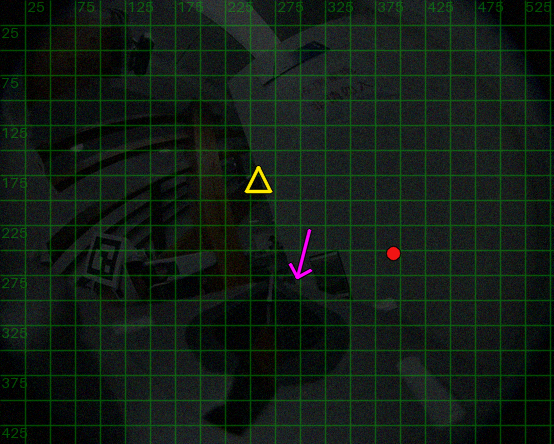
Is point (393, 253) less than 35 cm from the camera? Yes
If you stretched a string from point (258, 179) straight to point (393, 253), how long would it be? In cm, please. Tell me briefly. roughly 125.3 cm
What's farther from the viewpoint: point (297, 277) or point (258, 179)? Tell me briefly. The farther one is point (258, 179).
